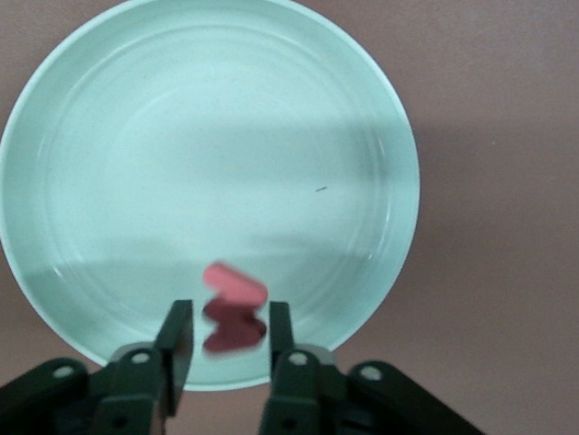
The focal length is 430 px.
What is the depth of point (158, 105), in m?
0.21
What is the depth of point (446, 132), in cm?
23.4
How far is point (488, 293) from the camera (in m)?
0.26
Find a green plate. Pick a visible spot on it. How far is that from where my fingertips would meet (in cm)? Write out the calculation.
Where the fingertips would meet: at (233, 328), depth ≈ 16.4 cm
Green plate: at (205, 127), depth ≈ 21.2 cm
Forward = object depth - fingertip depth = 21.2 - 16.4 = 4.8 cm
Right of the fingertips ≈ -1.7 cm
Down from the fingertips ≈ -8.3 cm
Straight-line distance = √(forward² + right² + down²) = √(4.8² + (-1.7)² + (-8.3)²) = 9.7 cm
